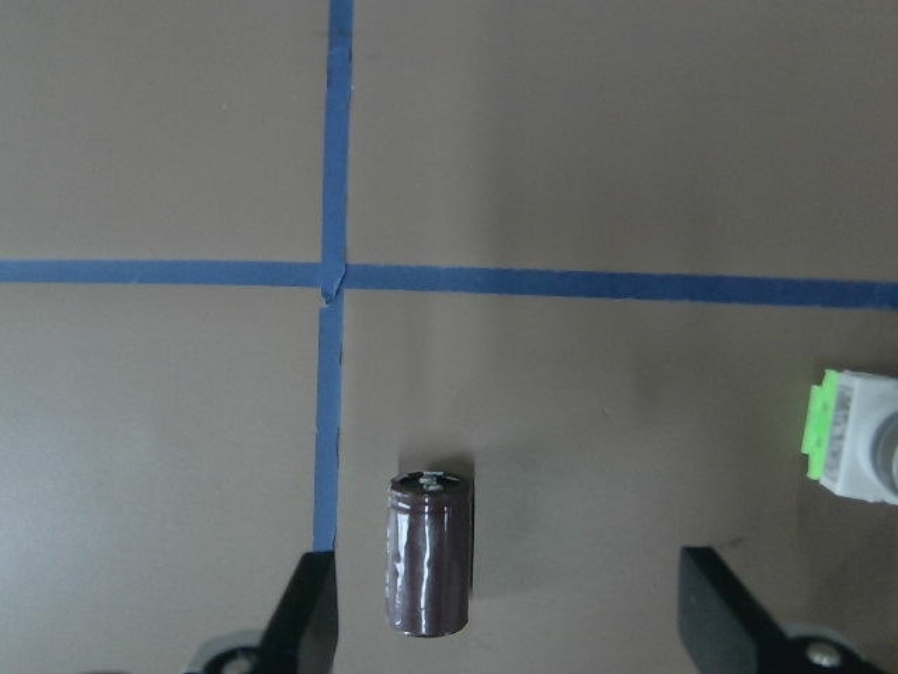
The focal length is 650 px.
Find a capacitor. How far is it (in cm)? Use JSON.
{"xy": [428, 516], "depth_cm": 22.5}
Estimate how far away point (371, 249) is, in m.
0.251
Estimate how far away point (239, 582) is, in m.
0.266
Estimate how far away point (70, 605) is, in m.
0.280
